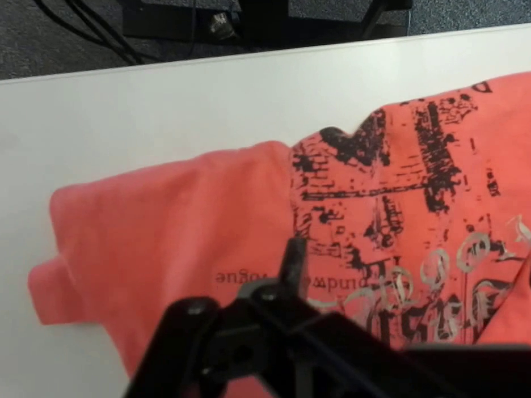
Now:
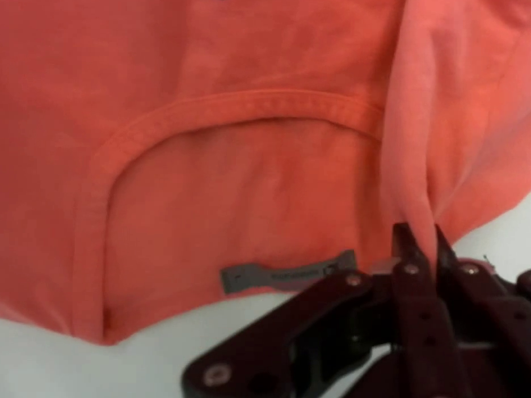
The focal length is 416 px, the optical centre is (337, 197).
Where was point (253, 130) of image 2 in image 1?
out of view
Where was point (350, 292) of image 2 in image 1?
on the gripper
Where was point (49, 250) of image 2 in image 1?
out of view
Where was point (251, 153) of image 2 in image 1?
out of view
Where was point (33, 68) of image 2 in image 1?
out of view
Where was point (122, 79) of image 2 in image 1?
out of view
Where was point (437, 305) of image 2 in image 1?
on the gripper
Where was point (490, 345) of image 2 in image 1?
on the gripper
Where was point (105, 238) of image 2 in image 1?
out of view
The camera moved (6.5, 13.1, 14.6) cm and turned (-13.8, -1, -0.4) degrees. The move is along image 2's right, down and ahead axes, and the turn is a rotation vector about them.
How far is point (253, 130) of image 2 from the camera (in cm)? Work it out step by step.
In image 1: out of view, so can't triangulate
Depth by eye ≈ 17.3 cm
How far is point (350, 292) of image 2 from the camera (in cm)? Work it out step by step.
In image 1: it moves with the camera, so can't triangulate
Depth by eye ≈ 11.4 cm
